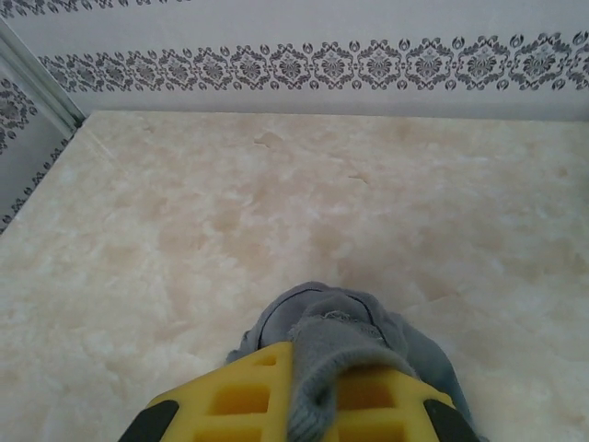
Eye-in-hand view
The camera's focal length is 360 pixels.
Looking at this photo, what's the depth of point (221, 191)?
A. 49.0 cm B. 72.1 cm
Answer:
A. 49.0 cm
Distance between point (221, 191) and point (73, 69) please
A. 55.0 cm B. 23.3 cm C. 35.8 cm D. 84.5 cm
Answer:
C. 35.8 cm
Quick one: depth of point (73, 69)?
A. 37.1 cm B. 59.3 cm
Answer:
B. 59.3 cm
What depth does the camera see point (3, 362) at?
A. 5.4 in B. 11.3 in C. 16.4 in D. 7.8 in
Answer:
C. 16.4 in
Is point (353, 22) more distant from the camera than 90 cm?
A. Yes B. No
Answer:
B. No
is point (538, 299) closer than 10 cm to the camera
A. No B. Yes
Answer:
A. No
